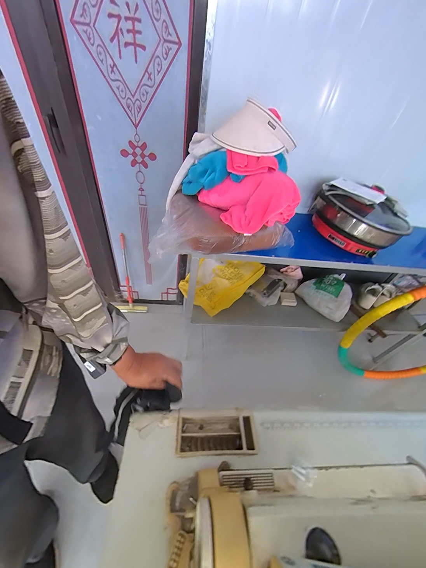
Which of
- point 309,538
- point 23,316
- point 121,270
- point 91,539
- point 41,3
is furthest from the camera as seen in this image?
point 121,270

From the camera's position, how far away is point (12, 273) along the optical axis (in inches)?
11.59

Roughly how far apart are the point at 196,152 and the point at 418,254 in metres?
1.451

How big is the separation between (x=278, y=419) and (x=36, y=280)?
586 millimetres

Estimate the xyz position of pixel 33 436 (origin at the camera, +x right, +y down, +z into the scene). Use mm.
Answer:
(-324, 276, 395)

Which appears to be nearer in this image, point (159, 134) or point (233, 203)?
point (233, 203)

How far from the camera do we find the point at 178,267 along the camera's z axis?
1.492 m

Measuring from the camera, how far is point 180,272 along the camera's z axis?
152.9 cm

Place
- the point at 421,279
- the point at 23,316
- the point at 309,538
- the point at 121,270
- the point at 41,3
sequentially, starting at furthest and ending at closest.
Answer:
the point at 421,279 → the point at 121,270 → the point at 41,3 → the point at 23,316 → the point at 309,538

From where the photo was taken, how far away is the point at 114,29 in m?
0.756

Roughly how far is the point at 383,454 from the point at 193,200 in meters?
0.924

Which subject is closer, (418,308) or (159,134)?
(159,134)

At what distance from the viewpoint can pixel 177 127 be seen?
0.933 m

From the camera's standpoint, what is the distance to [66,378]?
20.70 inches

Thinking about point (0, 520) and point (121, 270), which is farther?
point (121, 270)

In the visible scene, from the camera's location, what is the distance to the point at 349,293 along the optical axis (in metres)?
1.228

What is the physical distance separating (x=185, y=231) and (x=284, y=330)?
43.56 inches

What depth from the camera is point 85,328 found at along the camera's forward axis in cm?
36.3

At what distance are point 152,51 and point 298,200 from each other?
2.505ft

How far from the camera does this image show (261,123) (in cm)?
68.5

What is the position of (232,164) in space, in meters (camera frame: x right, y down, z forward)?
(0.059, -0.366, 0.667)

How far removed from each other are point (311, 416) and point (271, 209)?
57.1cm

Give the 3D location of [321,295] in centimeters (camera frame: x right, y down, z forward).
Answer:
(63.0, 6.9, 126.5)
